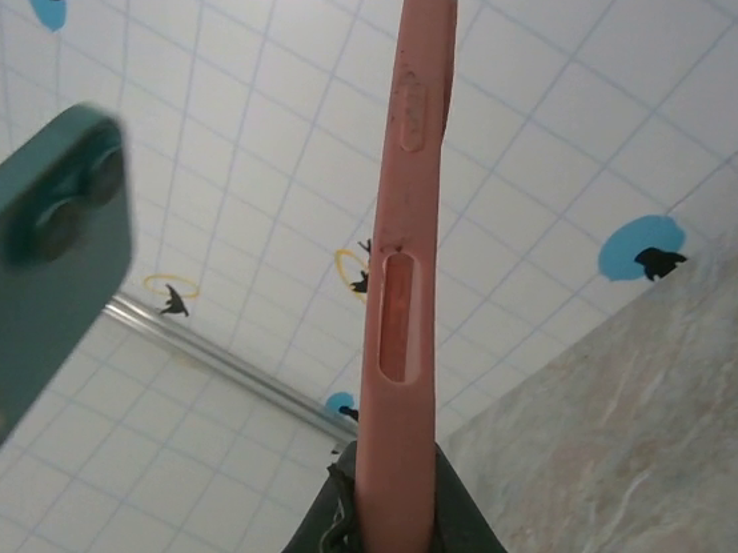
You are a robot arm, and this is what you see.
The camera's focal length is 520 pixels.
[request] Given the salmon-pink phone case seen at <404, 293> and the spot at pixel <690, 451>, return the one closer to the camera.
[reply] the salmon-pink phone case seen at <404, 293>
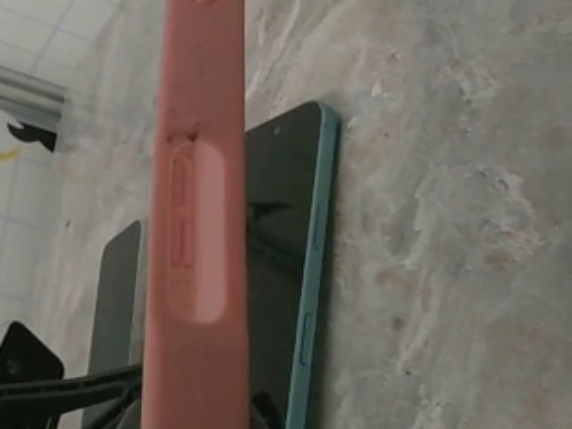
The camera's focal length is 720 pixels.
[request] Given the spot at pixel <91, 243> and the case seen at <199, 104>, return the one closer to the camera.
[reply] the case seen at <199, 104>
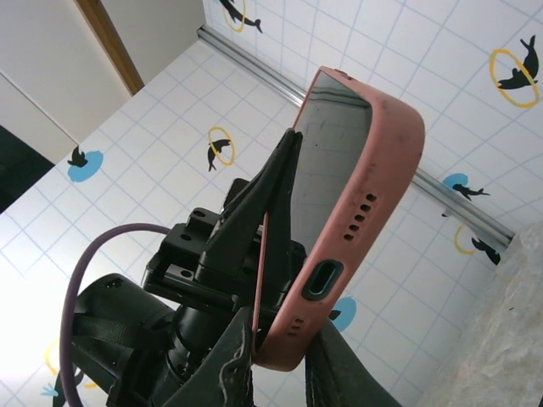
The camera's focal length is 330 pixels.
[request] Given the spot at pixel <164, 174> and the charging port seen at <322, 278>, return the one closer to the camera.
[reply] the charging port seen at <322, 278>
